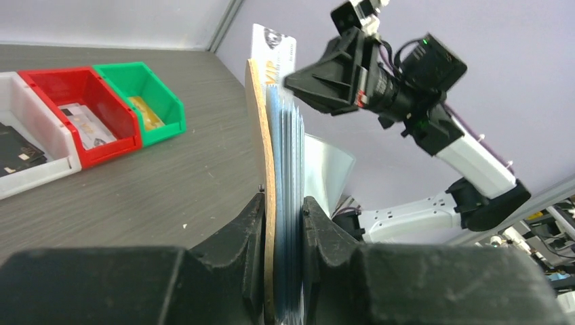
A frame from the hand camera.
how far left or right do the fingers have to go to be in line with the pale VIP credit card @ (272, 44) left 0.5 inches
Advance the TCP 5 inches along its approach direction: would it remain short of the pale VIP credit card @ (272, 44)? yep
